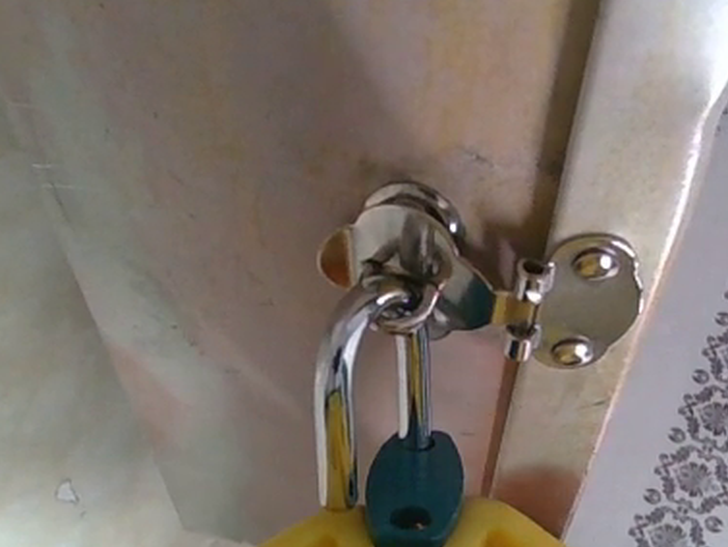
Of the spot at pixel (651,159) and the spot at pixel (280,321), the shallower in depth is the spot at pixel (651,159).
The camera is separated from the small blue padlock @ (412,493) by 3 in.
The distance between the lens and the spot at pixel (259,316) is 5 in.
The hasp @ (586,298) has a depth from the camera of 3 in.
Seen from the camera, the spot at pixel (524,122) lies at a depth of 3 in.
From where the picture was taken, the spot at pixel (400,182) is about 3 in away.
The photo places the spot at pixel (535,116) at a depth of 3 in.
